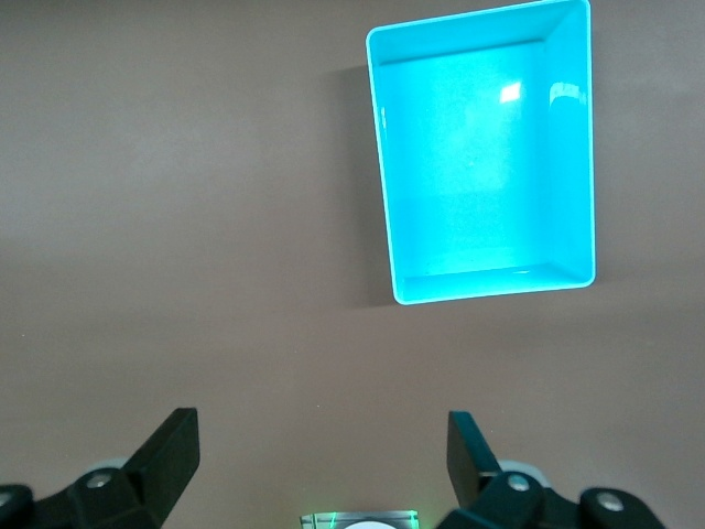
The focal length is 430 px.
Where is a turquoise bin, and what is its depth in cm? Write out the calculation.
Position in the image: (483, 93)
Opposite edges: (380, 161), (590, 141)
Apparent size = √((590 - 380)² + (161 - 141)²) = 211 px
Physical size ≈ 25.9 cm
Distance = focal length × physical size / apparent size = 430 × 25.9 / 211 = 52.8 cm
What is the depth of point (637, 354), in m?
0.620
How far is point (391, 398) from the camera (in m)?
0.662
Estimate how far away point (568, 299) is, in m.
0.612
